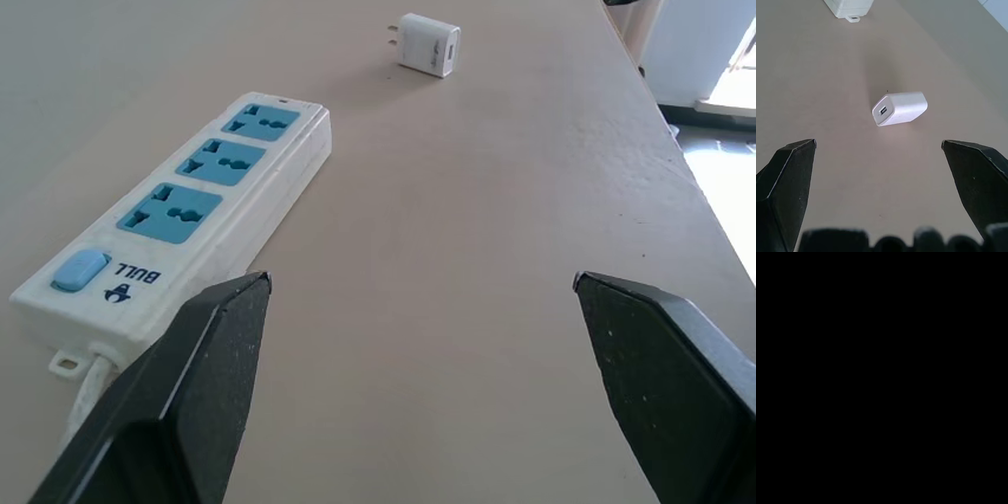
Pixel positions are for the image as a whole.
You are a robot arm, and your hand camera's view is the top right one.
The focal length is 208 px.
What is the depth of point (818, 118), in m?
0.208
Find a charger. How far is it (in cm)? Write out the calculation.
Position in the image: (900, 109)
Edge pixels: (872, 112), (927, 103)
Span in pixels = sqrt((927 - 872)^2 + (112 - 103)^2) = 56 px
Real span ≈ 6.1 cm
Depth = focal length * real span / span in pixels = 208 * 6.1 / 56 = 22.7 cm
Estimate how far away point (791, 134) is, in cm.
18.6
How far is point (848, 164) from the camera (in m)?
0.201
